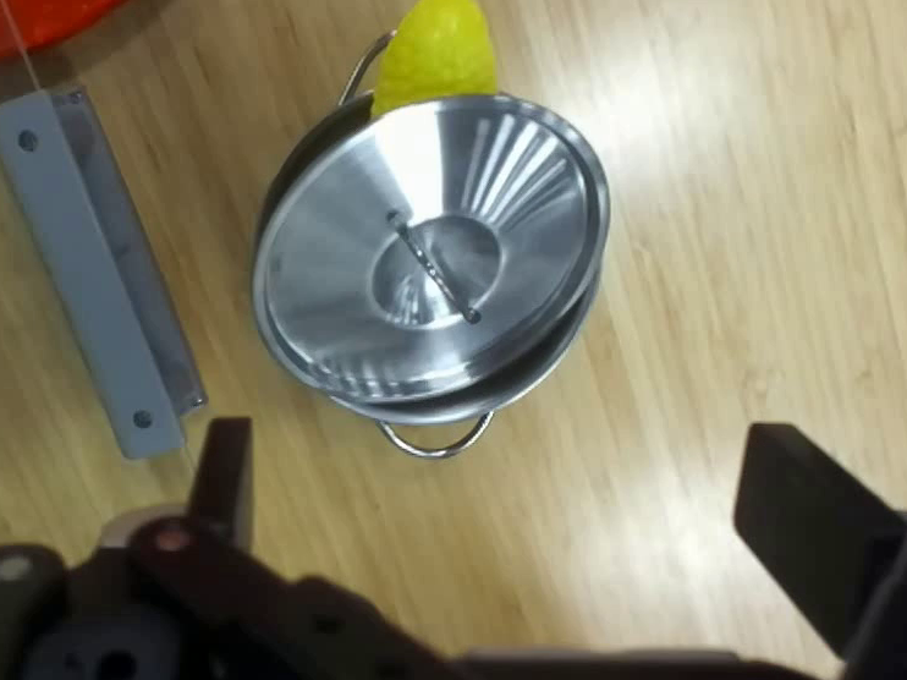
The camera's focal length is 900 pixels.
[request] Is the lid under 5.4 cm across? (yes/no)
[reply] no
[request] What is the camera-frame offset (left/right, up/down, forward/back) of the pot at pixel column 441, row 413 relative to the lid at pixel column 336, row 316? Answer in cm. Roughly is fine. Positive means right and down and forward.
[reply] [4, 3, 3]
